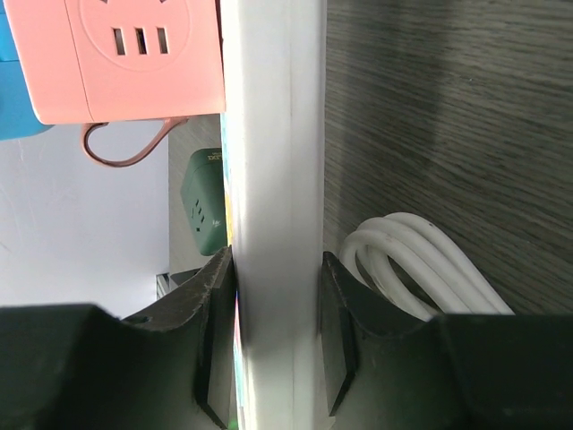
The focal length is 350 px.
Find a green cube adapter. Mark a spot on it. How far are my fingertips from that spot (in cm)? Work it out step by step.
Where the fingertips would meet: at (281, 257), depth ≈ 14.9 cm
Green cube adapter: at (201, 190), depth ≈ 22.4 cm
Ahead = object depth - fingertip depth = 22.4 - 14.9 = 7.5 cm
Right of the fingertips ≈ -5.2 cm
Down from the fingertips ≈ -3.3 cm
Total distance = sqrt(ahead^2 + right^2 + down^2) = sqrt(7.5^2 + (-5.2)^2 + (-3.3)^2) = 9.7 cm
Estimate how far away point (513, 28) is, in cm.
11.4
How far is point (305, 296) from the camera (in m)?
0.122
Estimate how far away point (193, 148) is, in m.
0.391
